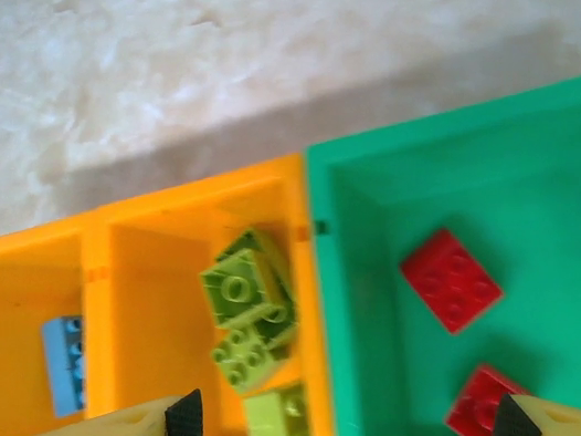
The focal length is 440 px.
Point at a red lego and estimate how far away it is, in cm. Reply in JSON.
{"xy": [441, 270], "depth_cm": 21.2}
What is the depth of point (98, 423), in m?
0.08
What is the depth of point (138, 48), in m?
0.33
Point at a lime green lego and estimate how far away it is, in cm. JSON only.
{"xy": [276, 413], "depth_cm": 18.6}
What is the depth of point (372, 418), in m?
0.17
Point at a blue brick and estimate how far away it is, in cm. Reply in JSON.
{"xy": [63, 355], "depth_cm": 28.3}
